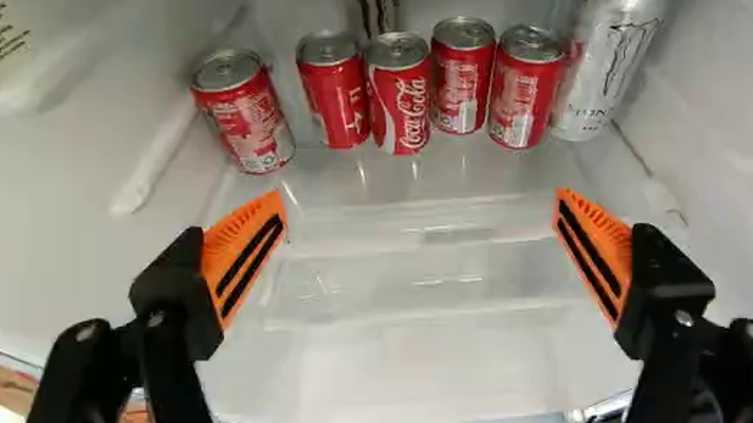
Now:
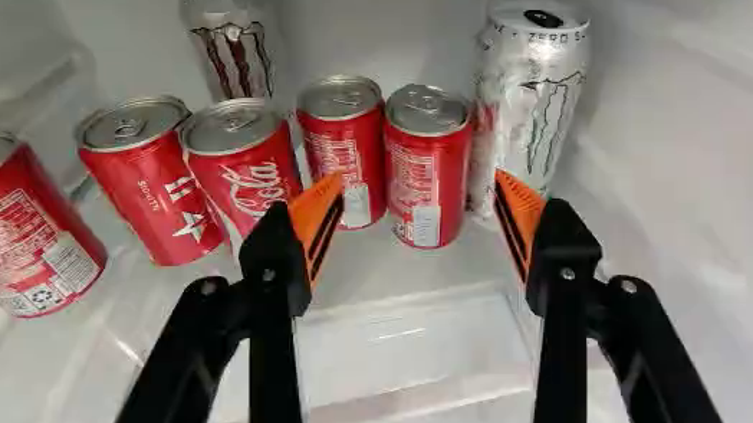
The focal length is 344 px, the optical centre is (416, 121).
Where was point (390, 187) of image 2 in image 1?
[495, 101]
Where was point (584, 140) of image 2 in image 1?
[651, 70]
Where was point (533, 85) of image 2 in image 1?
[619, 28]
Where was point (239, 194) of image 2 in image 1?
[402, 99]
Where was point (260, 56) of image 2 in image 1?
[394, 0]
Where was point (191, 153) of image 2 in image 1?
[376, 68]
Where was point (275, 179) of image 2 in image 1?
[423, 89]
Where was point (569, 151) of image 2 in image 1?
[638, 79]
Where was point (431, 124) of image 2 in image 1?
[536, 55]
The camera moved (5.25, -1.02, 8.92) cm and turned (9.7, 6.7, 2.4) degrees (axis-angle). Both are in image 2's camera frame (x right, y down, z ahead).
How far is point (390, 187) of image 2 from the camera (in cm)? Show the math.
In image 1: (495, 101)
Lens distortion: small
Corrected for the turn = (495, 101) rotated by (-9.7, -6.7, -2.4) degrees = (454, 157)
Disparity in x = 454 - 390 = 64 px
Pixels from centre = 454 - 416 = 38 px
Depth = (focal length × move right - pixels from centre × move ahead) / disparity = (344 × 5.25 - 38 × 8.92) / 64 = (1806 - 338.96) / 64 = 1467.04 / 64 = 22.9 cm
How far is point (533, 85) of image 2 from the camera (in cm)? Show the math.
In image 1: (619, 28)
Lens distortion: small
Corrected for the turn = (619, 28) rotated by (-9.7, -6.7, -2.4) degrees = (560, 85)
Disparity in x = 560 - 533 = 27 px
Pixels from centre = 560 - 416 = 144 px
Depth = (focal length × move right - pixels from centre × move ahead) / disparity = (344 × 5.25 - 144 × 8.92) / 27 = (1806 - 1284.48) / 27 = 521.52 / 27 = 19.3 cm
